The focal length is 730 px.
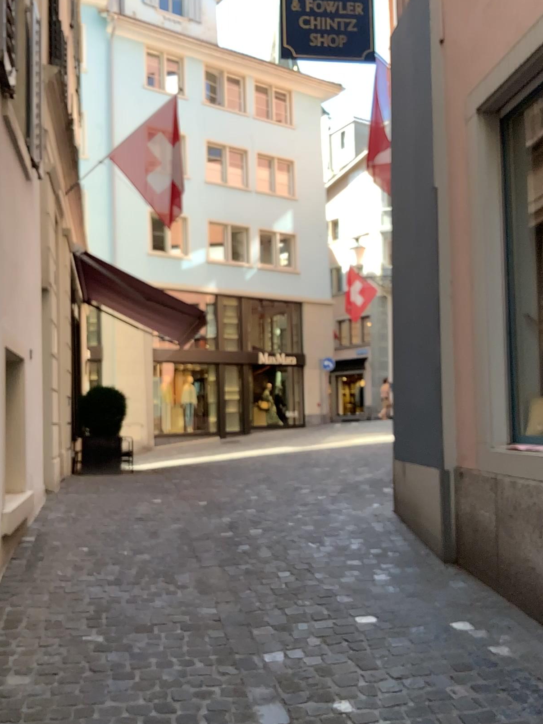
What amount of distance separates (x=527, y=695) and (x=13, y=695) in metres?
2.03

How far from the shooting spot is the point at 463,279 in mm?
4695

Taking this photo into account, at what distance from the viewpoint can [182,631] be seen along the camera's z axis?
3.56m

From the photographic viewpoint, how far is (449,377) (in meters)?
4.83

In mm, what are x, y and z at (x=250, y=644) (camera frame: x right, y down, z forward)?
(-100, 1329, 3404)

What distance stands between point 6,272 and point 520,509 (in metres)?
3.40

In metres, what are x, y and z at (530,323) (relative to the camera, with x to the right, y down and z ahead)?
(1.49, -0.22, 4.17)

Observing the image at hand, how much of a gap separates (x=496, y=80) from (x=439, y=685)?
124 inches

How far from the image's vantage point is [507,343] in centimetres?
428

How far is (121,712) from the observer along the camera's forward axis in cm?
277

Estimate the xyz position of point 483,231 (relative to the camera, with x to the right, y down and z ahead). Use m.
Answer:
(1.30, -0.80, 4.47)

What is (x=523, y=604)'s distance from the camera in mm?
3742

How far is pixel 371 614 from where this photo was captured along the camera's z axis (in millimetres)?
3751

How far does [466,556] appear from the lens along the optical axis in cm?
446

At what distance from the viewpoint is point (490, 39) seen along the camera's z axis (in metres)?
4.25

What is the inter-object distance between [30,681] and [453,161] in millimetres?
3943

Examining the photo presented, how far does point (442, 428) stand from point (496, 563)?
1.07 m
